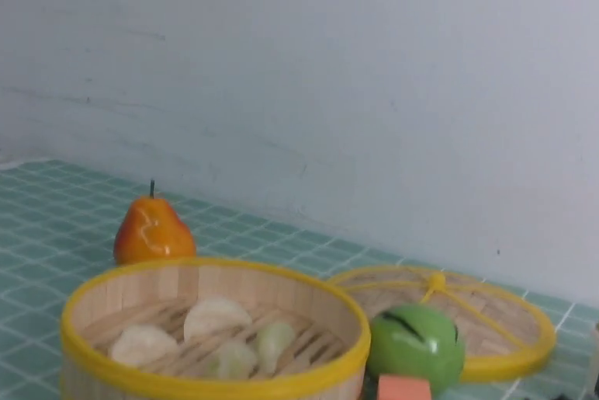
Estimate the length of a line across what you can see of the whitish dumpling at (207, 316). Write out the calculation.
Physical span: about 5.1 cm
Edges: (184, 322), (243, 307)
Span in pixels = sqrt((243 - 184)^2 + (322 - 307)^2) = 61 px
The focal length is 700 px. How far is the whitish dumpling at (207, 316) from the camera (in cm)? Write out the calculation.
Distance from the camera = focal length * physical span / span in pixels = 700 * 5.1 / 61 = 58.5 cm
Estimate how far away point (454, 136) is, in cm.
75.2
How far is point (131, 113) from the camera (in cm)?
96.5
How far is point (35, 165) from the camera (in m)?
1.12
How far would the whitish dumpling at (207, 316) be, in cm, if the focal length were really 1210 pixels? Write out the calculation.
Distance from the camera = focal length * physical span / span in pixels = 1210 * 5.1 / 61 = 101.2 cm
